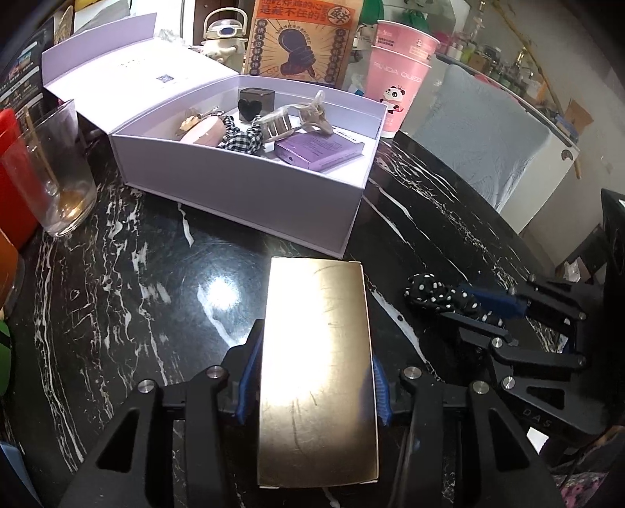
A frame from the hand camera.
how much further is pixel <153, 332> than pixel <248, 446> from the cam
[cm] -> 2.3cm
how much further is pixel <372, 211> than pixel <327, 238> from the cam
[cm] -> 4.5cm
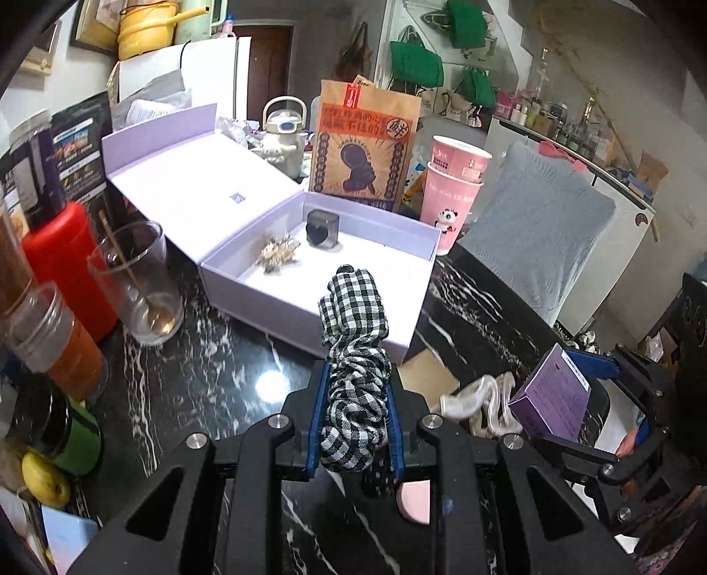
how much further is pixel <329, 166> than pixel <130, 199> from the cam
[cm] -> 15.2cm
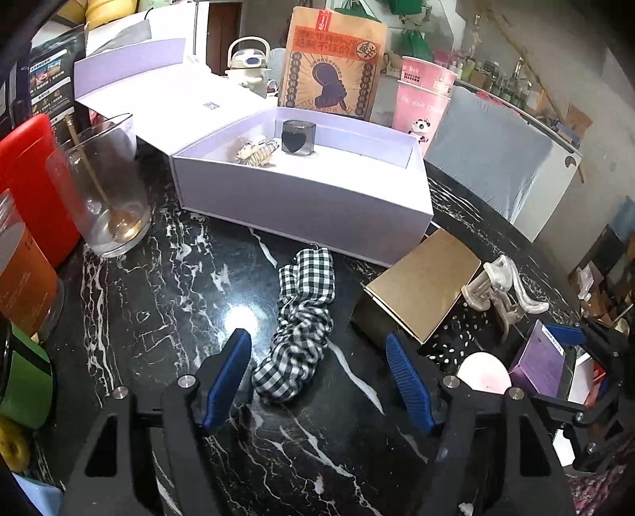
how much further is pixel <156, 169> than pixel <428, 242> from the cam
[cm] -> 11.0cm
